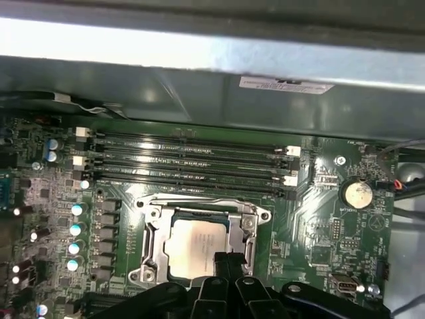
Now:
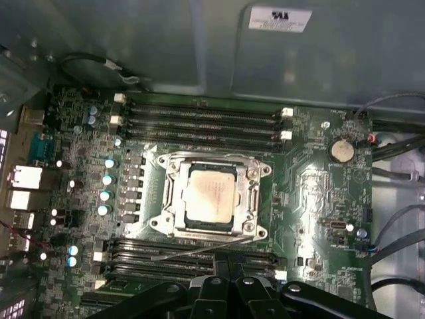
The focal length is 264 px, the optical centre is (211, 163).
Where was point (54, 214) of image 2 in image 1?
[16, 271]
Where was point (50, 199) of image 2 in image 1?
[12, 249]
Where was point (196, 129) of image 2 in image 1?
[180, 167]
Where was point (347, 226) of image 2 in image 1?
[358, 286]
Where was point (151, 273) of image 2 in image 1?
out of view
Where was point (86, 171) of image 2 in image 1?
[52, 215]
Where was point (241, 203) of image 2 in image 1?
hidden
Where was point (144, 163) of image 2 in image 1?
[119, 207]
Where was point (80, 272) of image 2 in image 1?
out of view
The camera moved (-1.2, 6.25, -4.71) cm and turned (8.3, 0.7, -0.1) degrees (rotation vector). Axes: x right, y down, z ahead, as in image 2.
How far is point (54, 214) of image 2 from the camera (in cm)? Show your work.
Same point in image 1: (16, 271)
Lens distortion: small
Corrected for the turn = (16, 271) rotated by (-8.3, -0.7, 0.1) degrees = (-4, 320)
Disparity in y = 320 − 214 = 106 px
Pixels from centre = 320 − 163 = 157 px
Depth = (focal length × move down − pixels from centre × move ahead) / disparity = (264 × 6.25 − 157 × (-4.71)) / 106 = (1650 − (-739.47)) / 106 = 2389.47 / 106 = 22.5 cm
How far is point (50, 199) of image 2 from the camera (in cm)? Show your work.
Same point in image 1: (12, 249)
Lens distortion: small
Corrected for the turn = (12, 249) rotated by (-8.3, -0.7, 0.1) degrees = (-6, 294)
Disparity in y = 294 − 199 = 95 px
Pixels from centre = 294 − 163 = 131 px
Depth = (focal length × move down − pixels from centre × move ahead) / disparity = (264 × 6.25 − 131 × (-4.71)) / 95 = (1650 − (-617.01)) / 95 = 2267.01 / 95 = 23.9 cm
